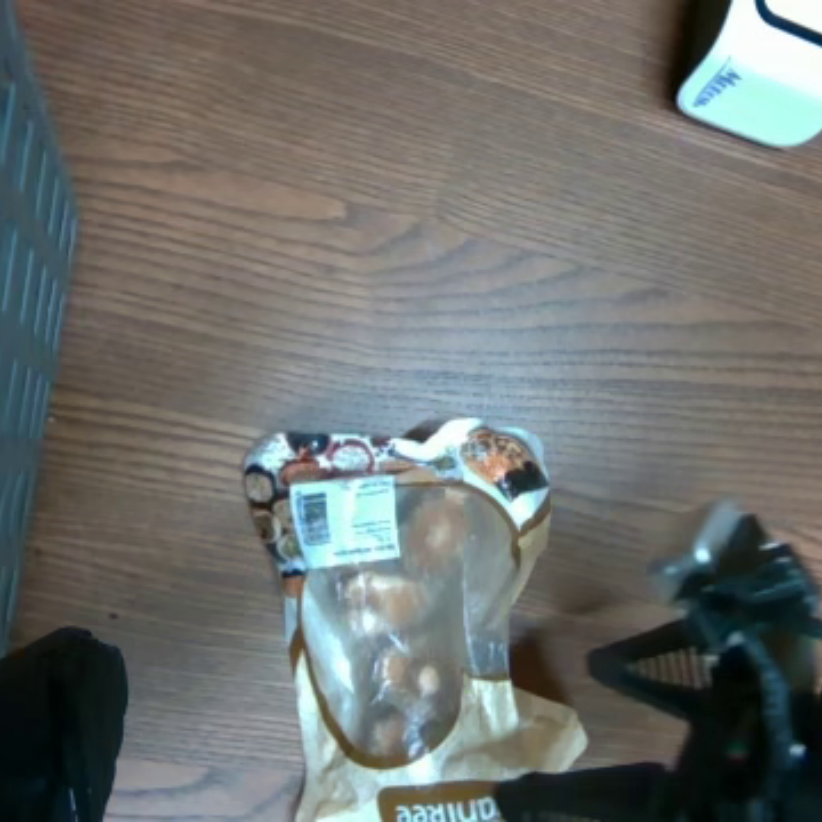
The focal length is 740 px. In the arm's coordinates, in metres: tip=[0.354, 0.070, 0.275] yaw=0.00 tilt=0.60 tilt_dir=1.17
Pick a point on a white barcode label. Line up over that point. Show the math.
White barcode label: pixel (343, 510)
Where the gripper would land: (320, 535)
Offset right in the image ≈ 0.010 m
Offset up in the image ≈ 0.012 m
Image right, in the arm's axes = (cos(yaw), sin(yaw)) = (cos(0.00), sin(0.00)) = (1.000, 0.000)
Image up, in the arm's axes = (-sin(yaw), cos(yaw)) = (0.000, 1.000)
Move = offset right * image right + offset up * image up = 0.010 * (1.000, 0.000) + 0.012 * (0.000, 1.000) = (0.010, 0.012) m
Target = tip + move = (0.354, 0.070) + (0.010, 0.012) = (0.364, 0.082) m
Length of the move = sqrt(0.010^2 + 0.012^2) = 0.016 m
Lined up before moving (within 0.02 m)? 0.016 < 0.02, so yes
